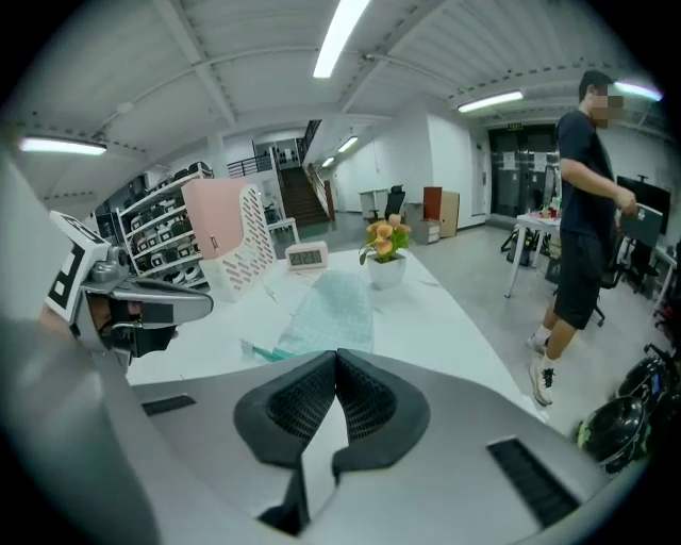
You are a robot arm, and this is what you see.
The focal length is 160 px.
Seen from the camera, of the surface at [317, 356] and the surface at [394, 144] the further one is the surface at [394, 144].
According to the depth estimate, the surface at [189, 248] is 2.16 metres from the camera.
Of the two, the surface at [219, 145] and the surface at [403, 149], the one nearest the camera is the surface at [219, 145].
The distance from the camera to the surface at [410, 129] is 2.37 metres.
